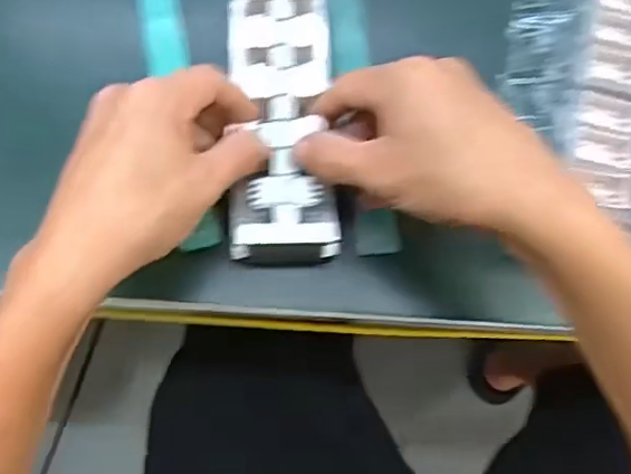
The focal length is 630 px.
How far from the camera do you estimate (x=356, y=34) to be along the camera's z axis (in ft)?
1.425

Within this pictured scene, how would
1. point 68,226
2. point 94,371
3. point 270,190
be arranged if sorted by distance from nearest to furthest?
point 68,226
point 270,190
point 94,371

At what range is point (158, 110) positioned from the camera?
284 mm

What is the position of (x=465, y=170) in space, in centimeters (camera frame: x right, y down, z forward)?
(6.5, -2.9, 28.4)

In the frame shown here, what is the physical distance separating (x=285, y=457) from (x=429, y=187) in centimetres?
32.2

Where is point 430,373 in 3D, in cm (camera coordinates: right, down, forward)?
(19.9, 24.0, 113.9)

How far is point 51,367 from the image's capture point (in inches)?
10.54

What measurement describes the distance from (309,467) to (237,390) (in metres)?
0.088

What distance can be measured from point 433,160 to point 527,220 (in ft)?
0.155

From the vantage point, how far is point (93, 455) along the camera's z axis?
1.018 metres

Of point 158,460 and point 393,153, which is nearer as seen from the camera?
point 393,153

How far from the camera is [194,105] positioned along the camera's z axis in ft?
0.988

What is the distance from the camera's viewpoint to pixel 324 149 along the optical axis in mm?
331

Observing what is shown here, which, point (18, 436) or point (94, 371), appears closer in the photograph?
point (18, 436)

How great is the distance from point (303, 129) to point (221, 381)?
28.1 centimetres

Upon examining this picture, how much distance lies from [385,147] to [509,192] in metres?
0.063

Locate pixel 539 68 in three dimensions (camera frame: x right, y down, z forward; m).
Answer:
(0.136, -0.103, 0.400)

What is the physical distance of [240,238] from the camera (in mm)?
337

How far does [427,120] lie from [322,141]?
0.062 metres

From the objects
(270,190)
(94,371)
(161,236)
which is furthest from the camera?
(94,371)

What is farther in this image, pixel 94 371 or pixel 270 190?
pixel 94 371

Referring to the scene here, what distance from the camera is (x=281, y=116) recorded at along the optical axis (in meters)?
0.357

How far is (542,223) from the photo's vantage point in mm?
276
